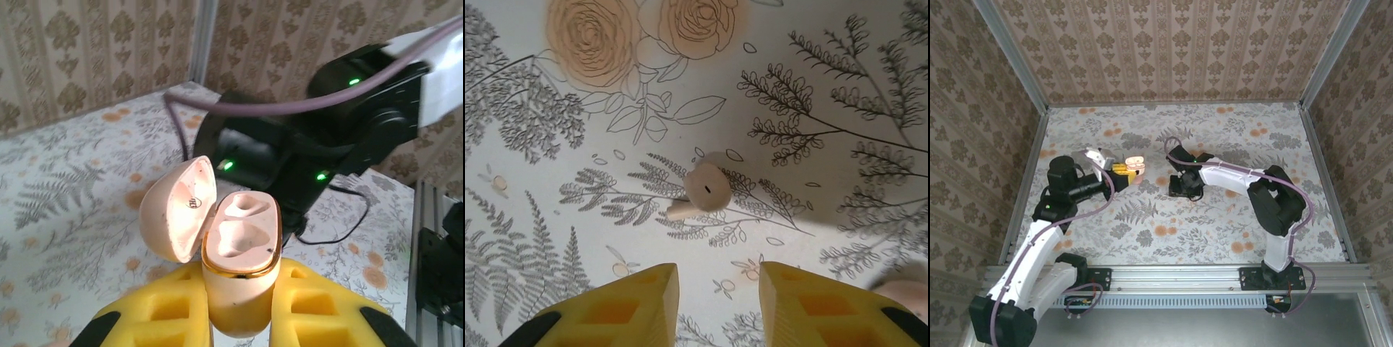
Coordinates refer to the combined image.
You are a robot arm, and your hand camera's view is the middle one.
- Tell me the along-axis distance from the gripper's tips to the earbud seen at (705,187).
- 24 mm from the fingertips.
